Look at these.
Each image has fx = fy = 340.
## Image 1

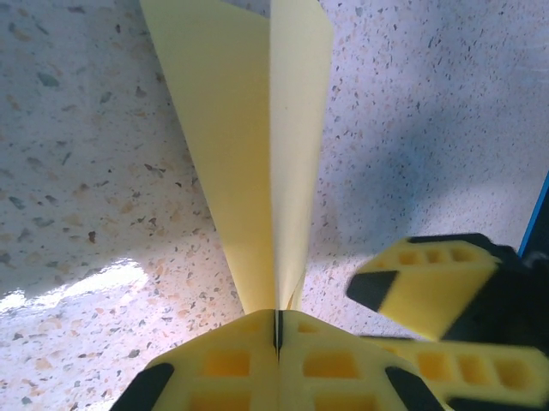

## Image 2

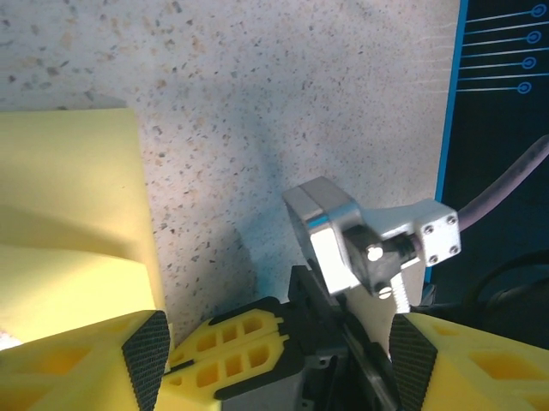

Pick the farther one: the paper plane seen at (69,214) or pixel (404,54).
I'd go with pixel (404,54).

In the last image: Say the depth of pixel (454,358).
Maybe 6.4 cm.

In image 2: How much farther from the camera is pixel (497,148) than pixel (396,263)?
Looks like 41.7 cm.

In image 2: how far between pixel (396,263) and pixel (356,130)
Best guess: 18.6 cm.

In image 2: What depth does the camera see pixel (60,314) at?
Somewhere near 12.1 cm.

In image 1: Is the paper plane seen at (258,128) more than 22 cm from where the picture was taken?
No

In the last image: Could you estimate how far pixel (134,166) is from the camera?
Somewhere near 13.5 cm.

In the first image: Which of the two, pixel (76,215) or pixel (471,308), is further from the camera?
Pixel (471,308) is the farther one.

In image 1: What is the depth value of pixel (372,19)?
Somewhere near 14.1 cm.

